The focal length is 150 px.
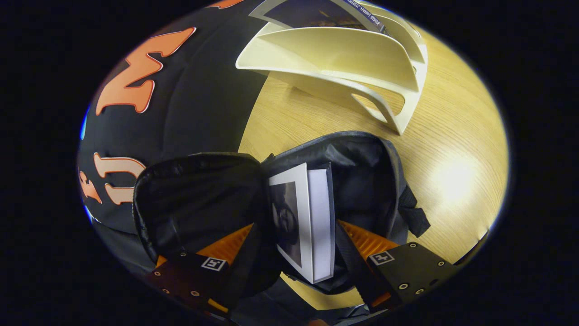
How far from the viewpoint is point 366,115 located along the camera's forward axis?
18.7 centimetres

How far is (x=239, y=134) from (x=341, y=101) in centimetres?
46.0

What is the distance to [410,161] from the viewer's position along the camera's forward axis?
0.151 metres

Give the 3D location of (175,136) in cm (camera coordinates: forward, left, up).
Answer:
(36.5, 39.4, 11.8)

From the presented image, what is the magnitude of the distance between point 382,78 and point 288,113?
242mm

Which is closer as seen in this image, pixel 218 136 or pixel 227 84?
pixel 227 84

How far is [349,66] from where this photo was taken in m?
0.186

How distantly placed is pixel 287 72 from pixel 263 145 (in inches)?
12.28

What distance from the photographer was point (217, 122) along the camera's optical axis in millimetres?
448

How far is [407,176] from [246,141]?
1.619 feet

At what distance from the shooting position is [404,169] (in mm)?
157

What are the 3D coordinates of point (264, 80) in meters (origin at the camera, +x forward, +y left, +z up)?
(0.444, 0.096, 0.367)

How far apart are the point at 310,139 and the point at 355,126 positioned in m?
0.099

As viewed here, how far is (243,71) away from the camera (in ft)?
1.177

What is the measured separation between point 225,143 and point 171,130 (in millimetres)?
228

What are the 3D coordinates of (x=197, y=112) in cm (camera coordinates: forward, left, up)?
(36.9, 30.6, 20.3)

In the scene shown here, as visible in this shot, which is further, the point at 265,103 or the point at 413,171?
the point at 265,103

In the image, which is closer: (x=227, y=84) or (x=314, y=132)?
(x=314, y=132)

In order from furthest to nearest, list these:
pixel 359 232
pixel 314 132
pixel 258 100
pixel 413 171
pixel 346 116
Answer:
pixel 258 100 → pixel 314 132 → pixel 346 116 → pixel 413 171 → pixel 359 232

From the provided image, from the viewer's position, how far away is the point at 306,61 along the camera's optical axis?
212 millimetres

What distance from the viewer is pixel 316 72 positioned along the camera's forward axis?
23.7 cm

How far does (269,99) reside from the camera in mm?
411

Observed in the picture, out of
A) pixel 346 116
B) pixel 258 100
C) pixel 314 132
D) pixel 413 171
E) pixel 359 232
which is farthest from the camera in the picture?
pixel 258 100
